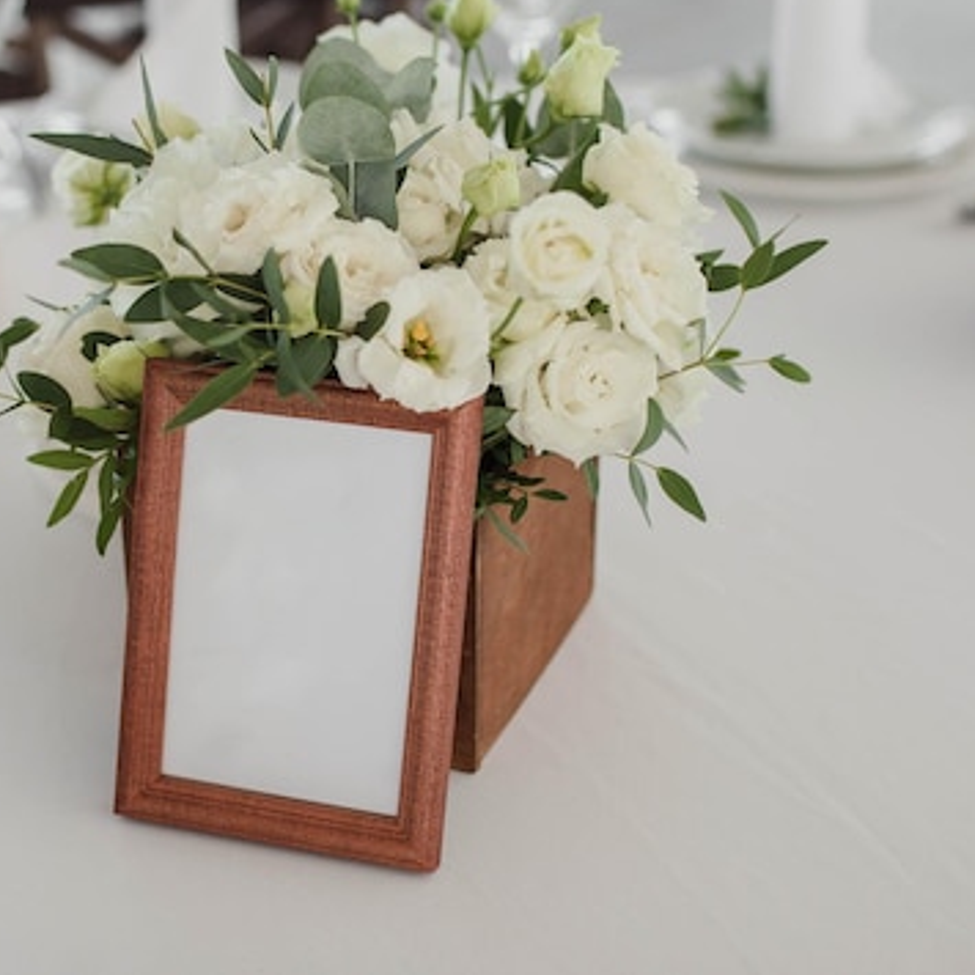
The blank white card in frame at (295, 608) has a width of 3.8 inches.
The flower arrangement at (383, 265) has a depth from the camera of 41.4 inches.
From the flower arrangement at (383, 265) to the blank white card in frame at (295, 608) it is 5.7 inches.
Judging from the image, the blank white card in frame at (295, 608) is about 5.9 inches long.
